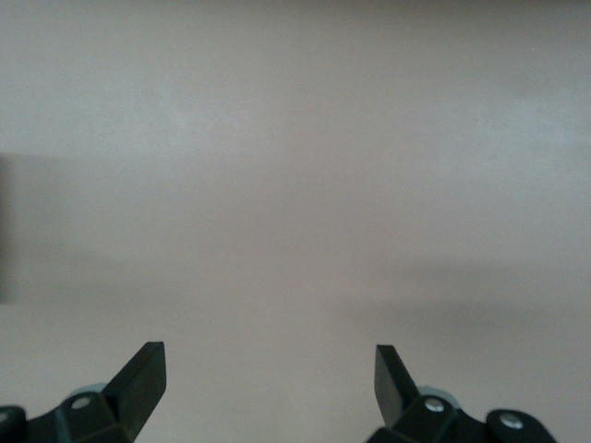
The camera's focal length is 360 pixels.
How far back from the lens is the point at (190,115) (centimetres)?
56.1 centimetres
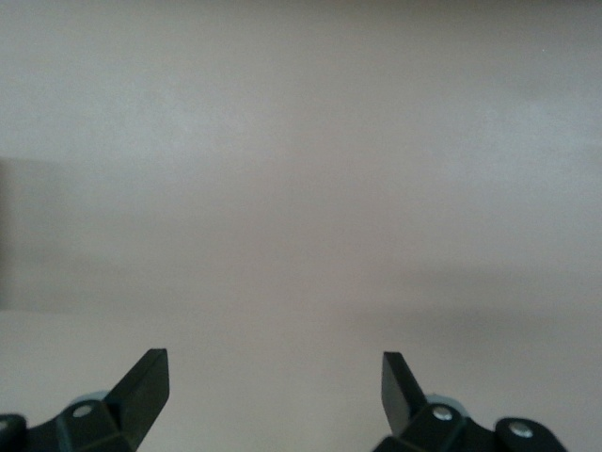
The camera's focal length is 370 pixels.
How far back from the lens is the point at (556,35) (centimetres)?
52.9 centimetres
